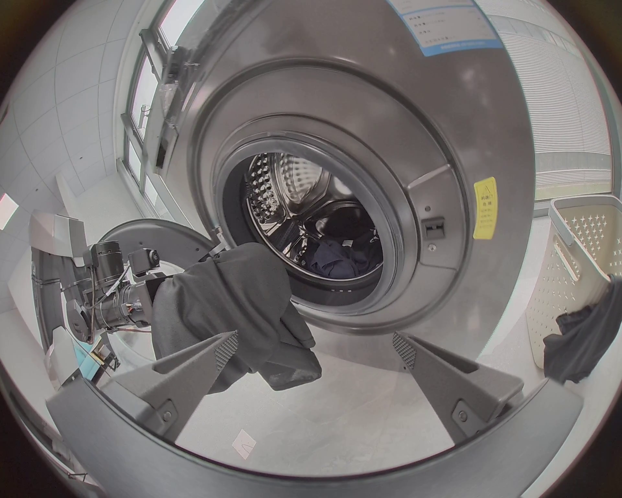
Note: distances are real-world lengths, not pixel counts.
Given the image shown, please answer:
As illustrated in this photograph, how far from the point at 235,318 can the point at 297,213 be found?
48.7 cm

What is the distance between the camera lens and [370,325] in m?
0.32

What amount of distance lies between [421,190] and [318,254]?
1.029ft

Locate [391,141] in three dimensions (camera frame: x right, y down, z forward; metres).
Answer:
(0.065, -0.087, 0.116)

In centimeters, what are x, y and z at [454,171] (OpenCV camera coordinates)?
(11.4, -6.2, 10.2)

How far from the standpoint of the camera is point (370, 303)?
0.25 meters

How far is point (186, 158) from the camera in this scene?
22.7 centimetres

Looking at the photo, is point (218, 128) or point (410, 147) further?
point (218, 128)

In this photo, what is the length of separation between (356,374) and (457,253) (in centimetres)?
48.2

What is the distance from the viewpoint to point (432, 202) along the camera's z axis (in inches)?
5.06

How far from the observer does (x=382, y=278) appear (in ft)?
0.67

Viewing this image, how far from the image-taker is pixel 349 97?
0.345 ft

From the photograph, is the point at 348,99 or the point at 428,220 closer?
the point at 348,99

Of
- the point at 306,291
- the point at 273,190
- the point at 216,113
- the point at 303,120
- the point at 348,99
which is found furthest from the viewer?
the point at 273,190

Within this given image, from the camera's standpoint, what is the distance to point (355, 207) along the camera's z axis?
53.9 cm

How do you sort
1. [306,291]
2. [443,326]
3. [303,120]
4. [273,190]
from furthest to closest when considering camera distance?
[273,190], [306,291], [443,326], [303,120]

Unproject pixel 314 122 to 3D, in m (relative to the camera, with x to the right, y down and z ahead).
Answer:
(0.003, -0.115, 0.131)

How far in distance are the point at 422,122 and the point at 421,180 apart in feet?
0.16

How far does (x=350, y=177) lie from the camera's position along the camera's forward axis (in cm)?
14.5

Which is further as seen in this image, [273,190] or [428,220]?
[273,190]

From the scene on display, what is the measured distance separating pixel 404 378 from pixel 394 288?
1.231 feet

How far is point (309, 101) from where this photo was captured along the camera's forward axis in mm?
120

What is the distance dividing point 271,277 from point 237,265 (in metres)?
0.04
